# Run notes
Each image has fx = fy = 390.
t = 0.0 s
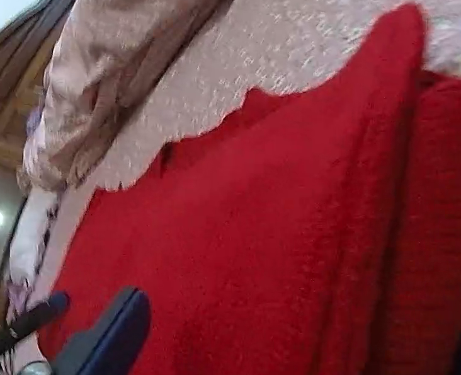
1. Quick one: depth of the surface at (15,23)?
1.559 metres
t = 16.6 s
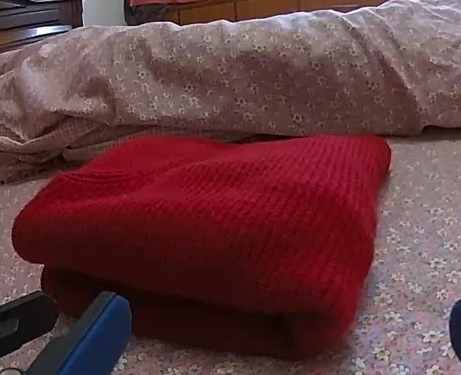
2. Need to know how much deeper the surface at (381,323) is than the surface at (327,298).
0.035 metres
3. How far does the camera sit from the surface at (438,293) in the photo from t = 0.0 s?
0.078 metres
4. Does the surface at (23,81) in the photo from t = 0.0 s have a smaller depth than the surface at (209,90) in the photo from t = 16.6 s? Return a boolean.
false
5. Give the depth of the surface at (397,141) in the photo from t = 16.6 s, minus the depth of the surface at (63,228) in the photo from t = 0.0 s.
-0.383 metres
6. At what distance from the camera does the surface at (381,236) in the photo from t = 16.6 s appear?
0.269 metres
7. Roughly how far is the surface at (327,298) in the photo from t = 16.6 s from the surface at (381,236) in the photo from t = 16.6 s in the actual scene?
0.135 metres
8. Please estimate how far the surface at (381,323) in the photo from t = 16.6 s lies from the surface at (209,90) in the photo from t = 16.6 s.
0.340 metres
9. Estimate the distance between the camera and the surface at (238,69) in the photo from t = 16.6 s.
0.436 metres
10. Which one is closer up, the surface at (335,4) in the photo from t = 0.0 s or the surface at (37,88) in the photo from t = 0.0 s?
the surface at (335,4) in the photo from t = 0.0 s
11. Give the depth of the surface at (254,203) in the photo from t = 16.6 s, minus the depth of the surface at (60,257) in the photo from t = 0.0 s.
-0.538 metres
